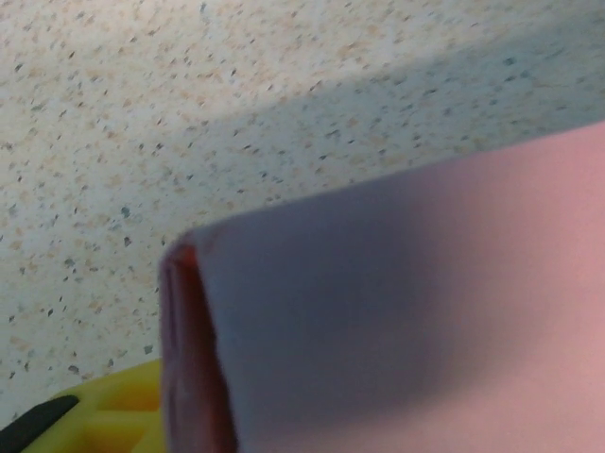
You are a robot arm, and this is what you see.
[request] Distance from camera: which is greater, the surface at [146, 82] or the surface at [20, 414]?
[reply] The surface at [146, 82] is further.
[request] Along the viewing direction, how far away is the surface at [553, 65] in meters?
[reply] The camera is 0.155 meters from the surface at [553, 65].
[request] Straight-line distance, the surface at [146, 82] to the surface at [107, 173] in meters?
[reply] They're about 0.044 meters apart.
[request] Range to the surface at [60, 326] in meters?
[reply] About 0.128 meters from the camera.
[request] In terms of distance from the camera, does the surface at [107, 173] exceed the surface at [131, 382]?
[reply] Yes
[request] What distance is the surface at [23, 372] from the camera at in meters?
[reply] Its depth is about 0.123 meters.
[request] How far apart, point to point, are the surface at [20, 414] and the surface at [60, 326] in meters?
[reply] Somewhere around 0.029 meters.
